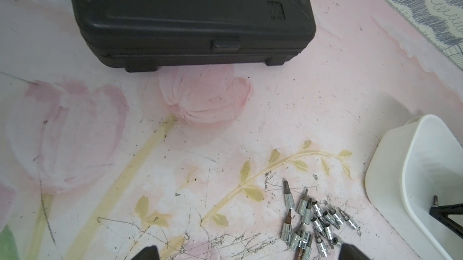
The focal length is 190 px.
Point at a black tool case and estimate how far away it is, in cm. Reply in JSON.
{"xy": [148, 24], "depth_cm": 15.2}
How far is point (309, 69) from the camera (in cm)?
29.5
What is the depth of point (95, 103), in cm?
18.5
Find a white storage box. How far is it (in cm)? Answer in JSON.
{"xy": [421, 166], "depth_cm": 36.4}
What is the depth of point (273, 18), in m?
0.200
